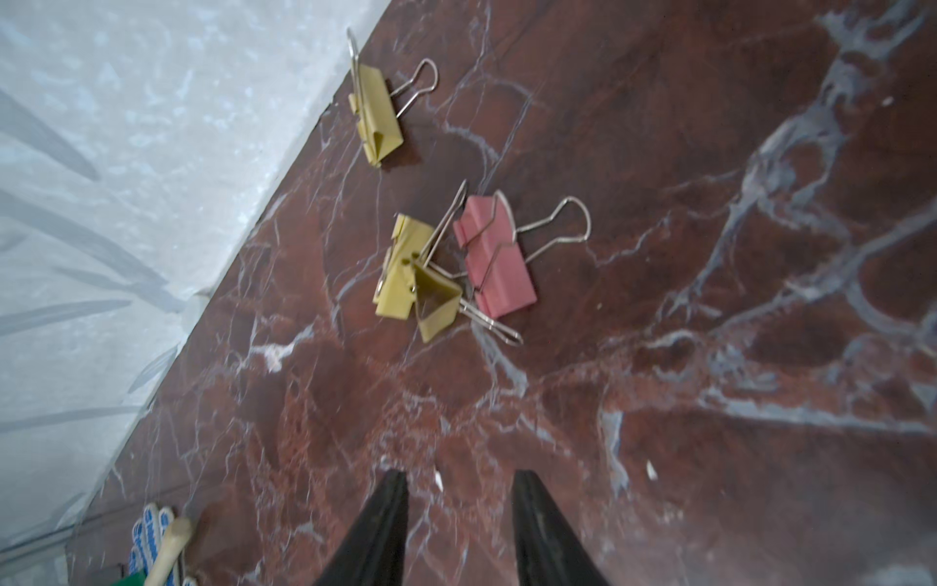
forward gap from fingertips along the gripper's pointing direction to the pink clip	0.08 meters
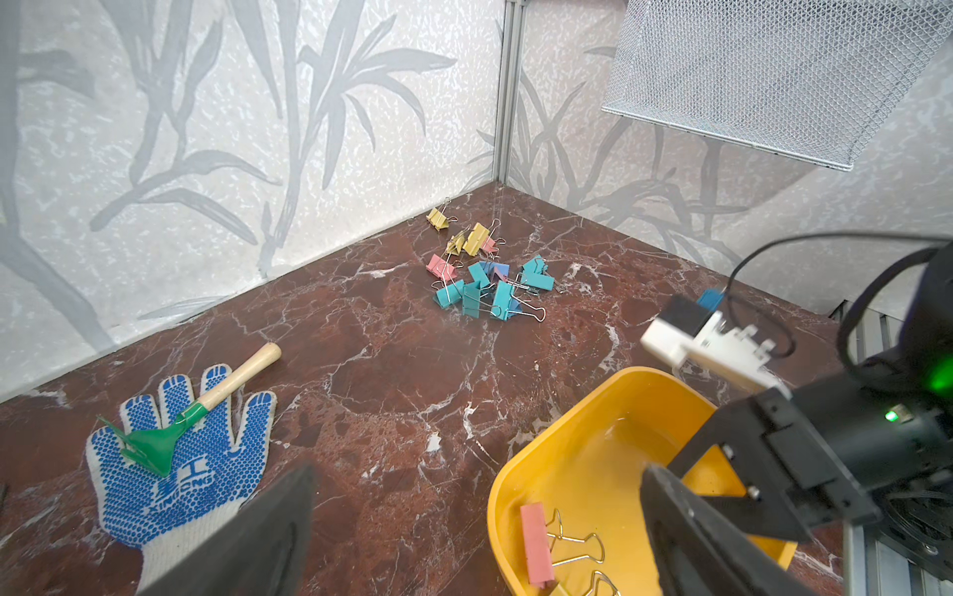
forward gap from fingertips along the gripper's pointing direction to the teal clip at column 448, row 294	0.38 meters
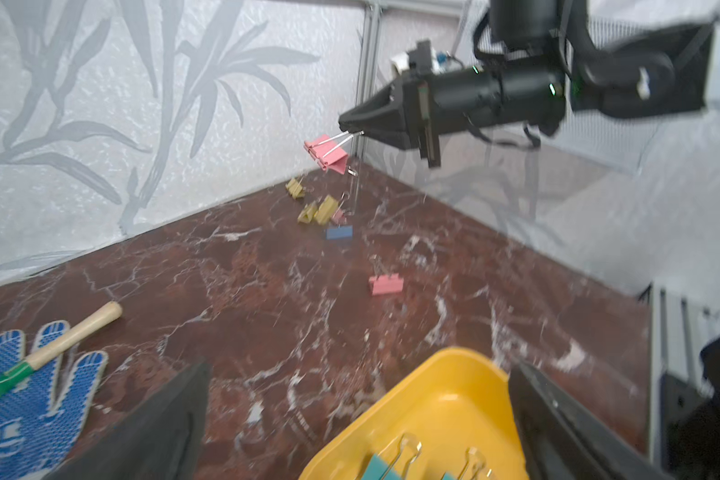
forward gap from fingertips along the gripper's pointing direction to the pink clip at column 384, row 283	0.32 meters
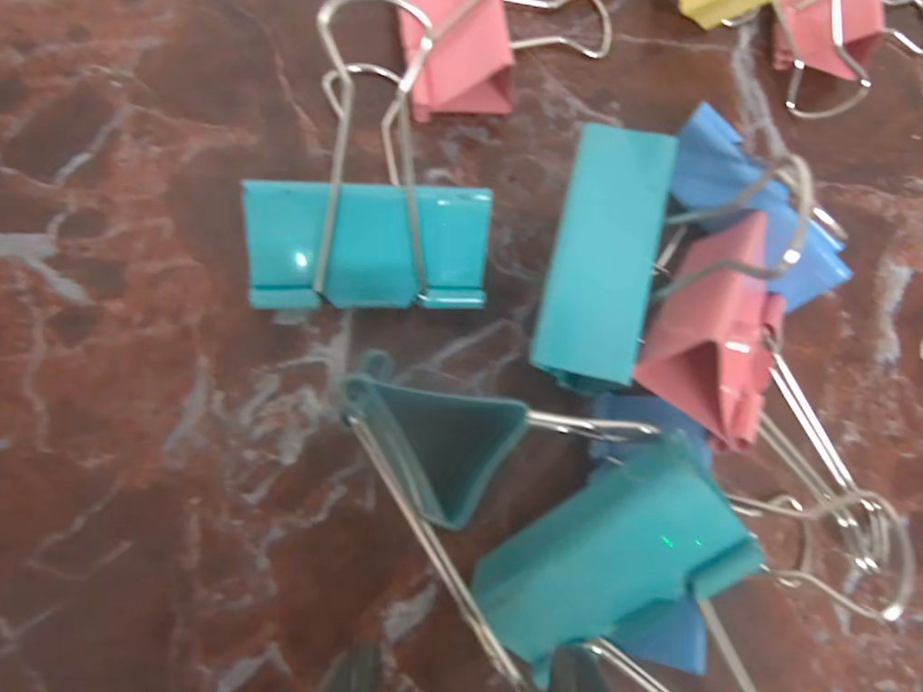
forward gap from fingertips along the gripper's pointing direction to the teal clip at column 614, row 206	0.06 meters
